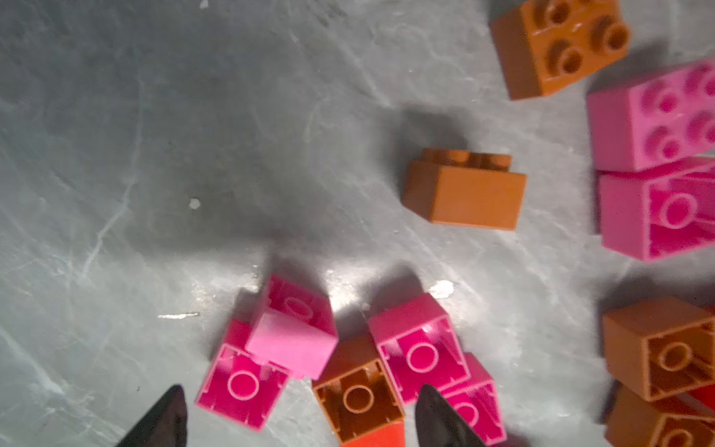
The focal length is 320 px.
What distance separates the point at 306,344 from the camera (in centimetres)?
12.4

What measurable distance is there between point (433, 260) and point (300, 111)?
8.8 cm

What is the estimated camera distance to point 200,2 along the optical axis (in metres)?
0.116

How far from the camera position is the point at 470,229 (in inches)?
6.26

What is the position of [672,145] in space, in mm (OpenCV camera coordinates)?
(119, -28, 143)

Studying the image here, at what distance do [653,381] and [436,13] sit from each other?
0.596 feet

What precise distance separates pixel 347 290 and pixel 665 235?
0.134 meters

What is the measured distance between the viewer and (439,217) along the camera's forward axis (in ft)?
0.397

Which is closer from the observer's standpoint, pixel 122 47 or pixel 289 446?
pixel 122 47

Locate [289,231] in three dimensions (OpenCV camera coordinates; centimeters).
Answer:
(-3.2, 0.3, 14.3)

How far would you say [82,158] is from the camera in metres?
0.119

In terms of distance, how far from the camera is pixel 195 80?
0.399 feet

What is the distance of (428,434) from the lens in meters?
0.083

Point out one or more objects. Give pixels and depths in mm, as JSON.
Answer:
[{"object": "brown brick", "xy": [357, 398], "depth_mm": 150}, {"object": "pink brick", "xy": [242, 386], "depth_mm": 135}]

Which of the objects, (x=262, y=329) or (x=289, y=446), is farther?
(x=289, y=446)

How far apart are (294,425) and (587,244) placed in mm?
166

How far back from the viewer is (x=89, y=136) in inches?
4.65

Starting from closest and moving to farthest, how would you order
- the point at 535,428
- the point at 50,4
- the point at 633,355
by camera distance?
the point at 50,4 < the point at 633,355 < the point at 535,428
